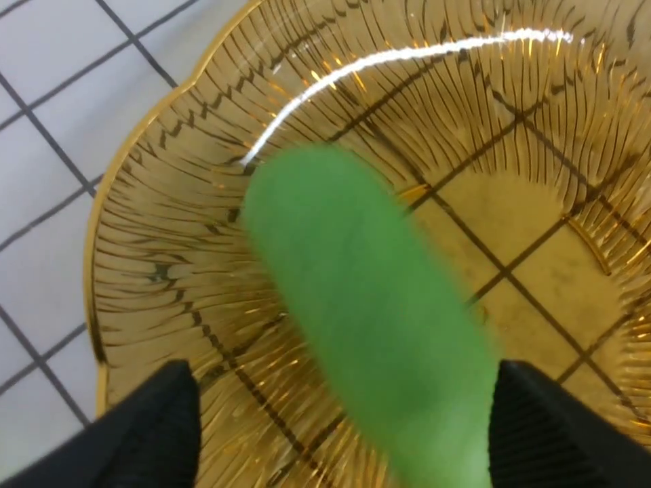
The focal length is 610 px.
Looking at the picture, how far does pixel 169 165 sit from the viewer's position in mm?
196

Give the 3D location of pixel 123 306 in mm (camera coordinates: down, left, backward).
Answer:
(19, 60, -182)

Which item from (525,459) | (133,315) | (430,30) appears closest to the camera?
(525,459)

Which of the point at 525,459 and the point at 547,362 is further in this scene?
the point at 547,362

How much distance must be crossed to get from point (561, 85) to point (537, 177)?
0.038 metres

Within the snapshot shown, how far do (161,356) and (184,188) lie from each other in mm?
54

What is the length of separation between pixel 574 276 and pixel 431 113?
0.081 meters

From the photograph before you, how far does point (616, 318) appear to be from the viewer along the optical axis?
0.726 ft

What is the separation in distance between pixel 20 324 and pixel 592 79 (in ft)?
0.739

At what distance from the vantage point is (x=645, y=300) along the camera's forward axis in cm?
22.3

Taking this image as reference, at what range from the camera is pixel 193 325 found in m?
0.204

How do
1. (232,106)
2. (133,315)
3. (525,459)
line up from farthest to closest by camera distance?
(232,106), (133,315), (525,459)

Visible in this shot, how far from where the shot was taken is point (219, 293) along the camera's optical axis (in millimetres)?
211

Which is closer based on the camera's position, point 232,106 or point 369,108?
point 232,106

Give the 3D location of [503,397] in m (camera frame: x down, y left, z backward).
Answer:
(0.028, -0.032, -0.109)

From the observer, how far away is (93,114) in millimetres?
231

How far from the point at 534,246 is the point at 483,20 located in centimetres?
8.6

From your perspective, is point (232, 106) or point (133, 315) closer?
point (133, 315)

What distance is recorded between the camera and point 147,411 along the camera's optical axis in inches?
3.63

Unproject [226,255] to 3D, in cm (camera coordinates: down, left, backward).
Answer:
(0.4, 3.4, -21.4)

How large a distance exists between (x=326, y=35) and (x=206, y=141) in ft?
0.193

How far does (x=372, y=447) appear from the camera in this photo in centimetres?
20.4

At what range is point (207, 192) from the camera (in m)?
0.208
